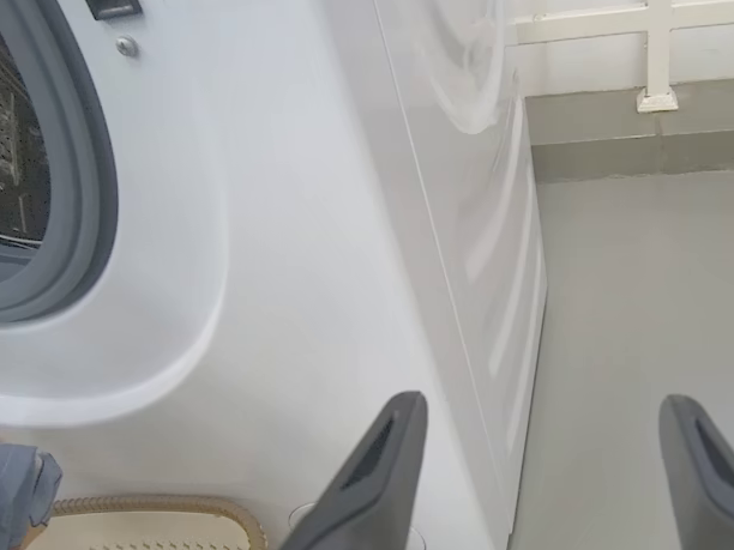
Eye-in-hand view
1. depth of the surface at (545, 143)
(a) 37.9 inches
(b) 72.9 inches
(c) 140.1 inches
(a)
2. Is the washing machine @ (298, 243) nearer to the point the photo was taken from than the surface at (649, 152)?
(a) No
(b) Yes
(b)
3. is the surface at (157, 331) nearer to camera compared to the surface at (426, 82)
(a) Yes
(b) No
(b)
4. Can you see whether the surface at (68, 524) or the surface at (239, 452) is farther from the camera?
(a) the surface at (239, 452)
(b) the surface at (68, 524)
(b)
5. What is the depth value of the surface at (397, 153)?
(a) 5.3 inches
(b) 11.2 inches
(b)
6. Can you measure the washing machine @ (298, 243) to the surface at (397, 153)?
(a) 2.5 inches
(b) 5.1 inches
(a)
